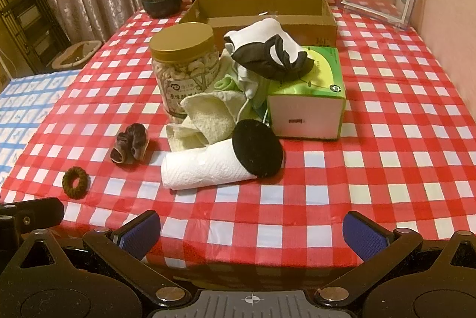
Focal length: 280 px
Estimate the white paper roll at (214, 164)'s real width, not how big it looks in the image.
I'd say 48 mm.

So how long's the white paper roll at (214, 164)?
That's around 97 mm.

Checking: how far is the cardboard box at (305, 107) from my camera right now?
341 mm.

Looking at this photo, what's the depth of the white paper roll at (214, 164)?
The depth is 336 mm.

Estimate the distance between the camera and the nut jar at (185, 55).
337 mm from the camera.

